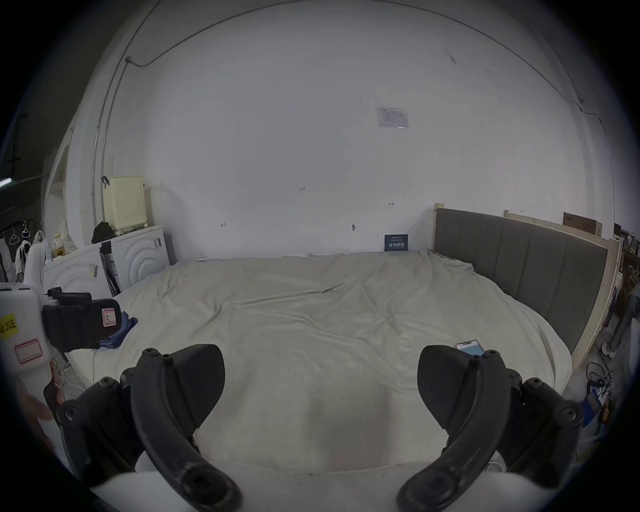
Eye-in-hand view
Operator: How far from the camera would you say the surface at x=292, y=122 is? Roughly is fine. Tell me briefly.
Robot: 110 cm or so.
Operator: I'm wondering how far the surface at x=195, y=303 is from the surface at x=367, y=123. Roughly is fine. Tell me briefly.
Robot: 144 cm or so.
Operator: which is nearer, the surface at x=367, y=123 or the surface at x=195, y=303
Answer in a sentence.
Robot: That would be the surface at x=195, y=303.
Operator: Where along the depth axis is the surface at x=278, y=322, counting from the camera? Roughly is fine. Tell me briefly.
Robot: Estimated at 56 cm.
